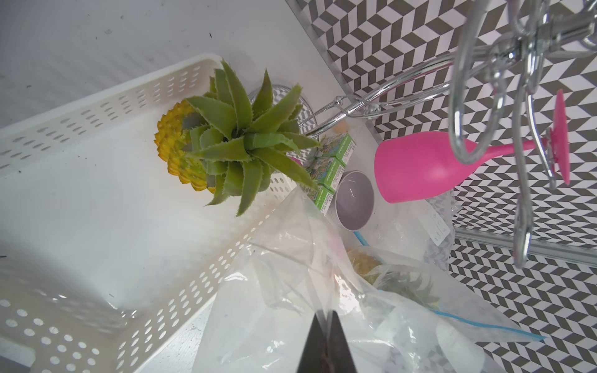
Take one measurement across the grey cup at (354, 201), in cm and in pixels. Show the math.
True size ≈ 11.7 cm
Edge pixels: (344, 227), (365, 174)
Size in the image = √((365 − 344)² + (227 − 174)²) = 57 px
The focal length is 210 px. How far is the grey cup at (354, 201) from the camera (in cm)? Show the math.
Distance = focal length × true size / size in the image = 210 × 11.7 / 57 = 43.1 cm
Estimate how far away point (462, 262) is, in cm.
73.7
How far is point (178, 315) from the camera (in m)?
0.246
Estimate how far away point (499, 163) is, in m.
0.451
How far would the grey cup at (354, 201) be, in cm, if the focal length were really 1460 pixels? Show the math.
Distance = focal length × true size / size in the image = 1460 × 11.7 / 57 = 299.7 cm
